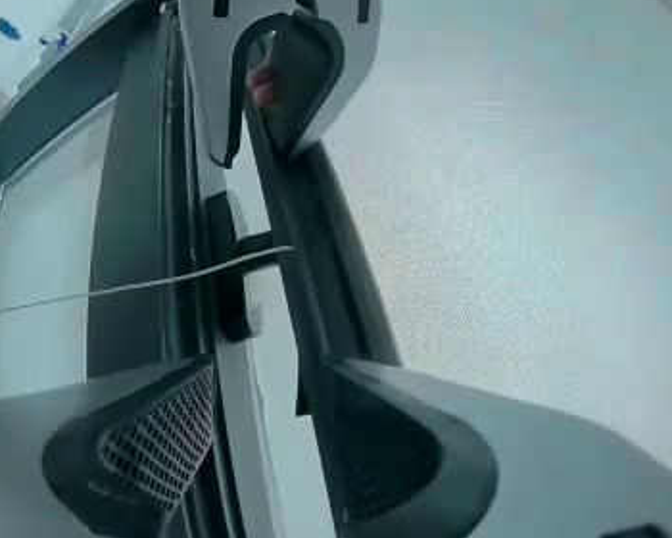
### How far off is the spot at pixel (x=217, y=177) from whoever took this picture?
22.9 cm or so.

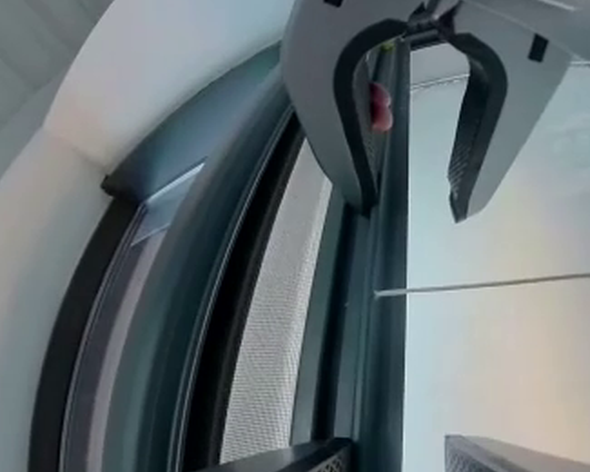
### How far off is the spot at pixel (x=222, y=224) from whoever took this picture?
16.9 cm or so.

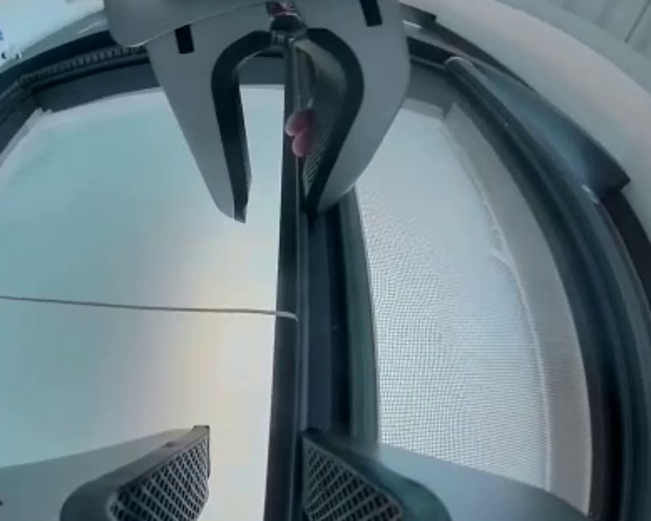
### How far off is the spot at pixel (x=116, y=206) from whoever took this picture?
19.7 cm or so.

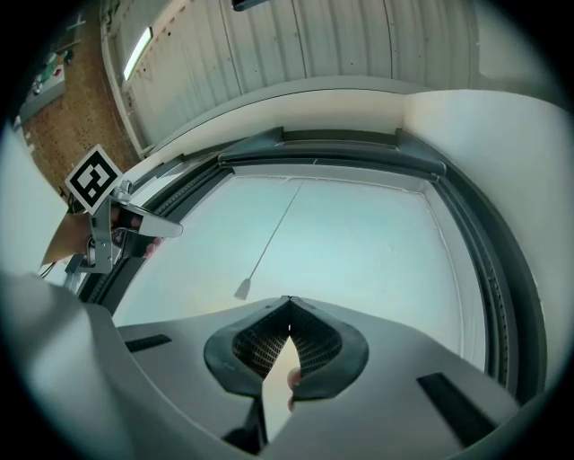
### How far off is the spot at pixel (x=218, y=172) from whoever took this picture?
51.2 cm or so.

